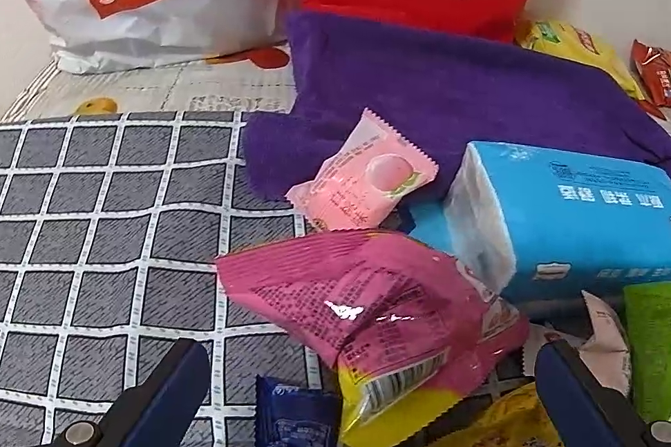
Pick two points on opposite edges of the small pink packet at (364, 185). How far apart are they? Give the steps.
Actual size ≈ 4.2 cm
Edge pixels: (333, 156), (392, 211)
Size in pixels = sqrt((392 - 333)^2 + (211 - 156)^2) = 81 px
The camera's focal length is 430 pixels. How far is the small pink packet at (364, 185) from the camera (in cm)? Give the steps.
Depth = focal length * actual size / size in pixels = 430 * 4.2 / 81 = 22.3 cm
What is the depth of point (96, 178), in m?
0.23
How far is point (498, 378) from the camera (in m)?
0.19
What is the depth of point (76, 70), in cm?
32.3
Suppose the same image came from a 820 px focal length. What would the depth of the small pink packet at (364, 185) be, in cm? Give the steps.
Depth = focal length * actual size / size in pixels = 820 * 4.2 / 81 = 42.5 cm
